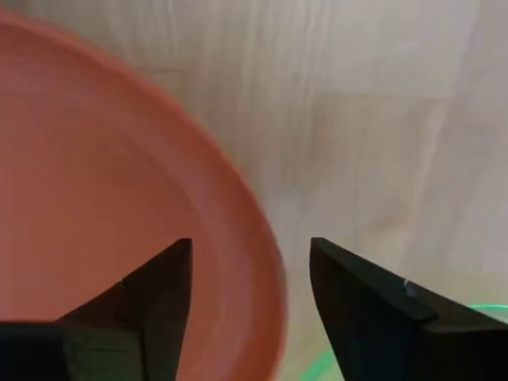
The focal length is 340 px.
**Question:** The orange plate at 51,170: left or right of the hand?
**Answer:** Left.

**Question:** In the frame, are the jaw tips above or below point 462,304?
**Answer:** Above.

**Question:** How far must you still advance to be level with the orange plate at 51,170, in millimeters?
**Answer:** Approximately 16 millimeters.

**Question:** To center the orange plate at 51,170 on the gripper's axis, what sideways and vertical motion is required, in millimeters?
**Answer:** Left 67 millimeters, up 22 millimeters.

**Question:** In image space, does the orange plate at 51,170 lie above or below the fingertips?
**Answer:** Above.

